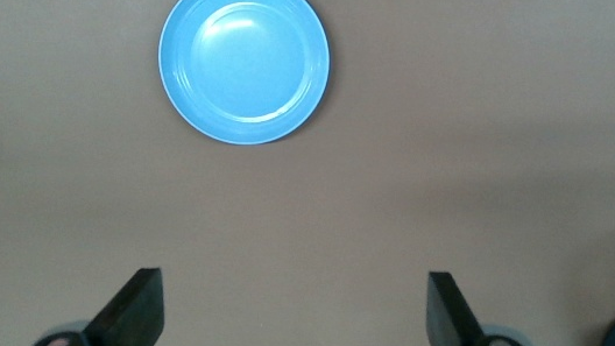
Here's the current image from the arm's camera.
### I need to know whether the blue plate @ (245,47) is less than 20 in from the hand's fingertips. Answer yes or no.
Yes

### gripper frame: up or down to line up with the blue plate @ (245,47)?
Up

